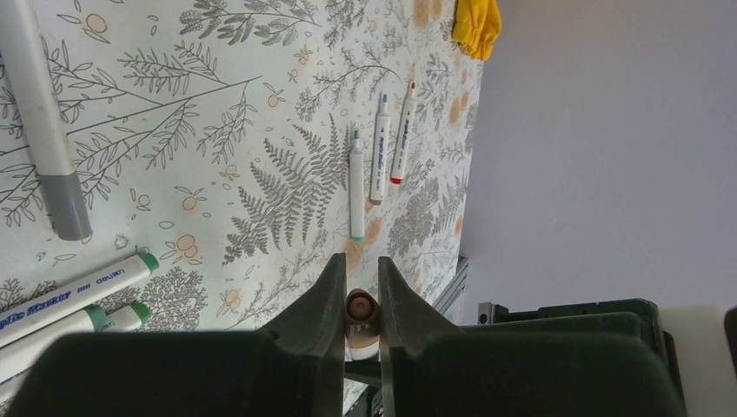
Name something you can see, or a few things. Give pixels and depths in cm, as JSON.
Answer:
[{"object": "grey-ended marker", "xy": [45, 129], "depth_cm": 14.6}, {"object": "green-capped pens", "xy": [79, 291], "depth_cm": 17.1}, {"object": "dark brownish pen cap", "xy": [360, 311], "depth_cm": 11.7}]

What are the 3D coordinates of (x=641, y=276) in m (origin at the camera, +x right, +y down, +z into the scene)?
(0.475, 0.112, 0.647)

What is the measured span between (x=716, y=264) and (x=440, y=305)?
44.6 centimetres

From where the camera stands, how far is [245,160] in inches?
9.69

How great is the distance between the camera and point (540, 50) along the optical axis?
0.604 metres

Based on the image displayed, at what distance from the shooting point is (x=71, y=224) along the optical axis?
162 mm

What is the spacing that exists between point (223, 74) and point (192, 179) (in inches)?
2.52

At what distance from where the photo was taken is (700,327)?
5.74 inches

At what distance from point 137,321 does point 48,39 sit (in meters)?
0.135

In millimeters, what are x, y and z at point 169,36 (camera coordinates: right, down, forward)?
(-101, -89, 186)

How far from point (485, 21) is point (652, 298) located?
558 millimetres

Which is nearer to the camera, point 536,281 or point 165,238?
point 165,238

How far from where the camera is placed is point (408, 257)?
20.95 inches

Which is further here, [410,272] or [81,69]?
[410,272]

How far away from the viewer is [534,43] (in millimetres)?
606

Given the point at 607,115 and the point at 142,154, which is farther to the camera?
the point at 607,115

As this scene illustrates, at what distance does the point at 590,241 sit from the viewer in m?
0.672

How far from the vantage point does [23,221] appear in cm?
15.5
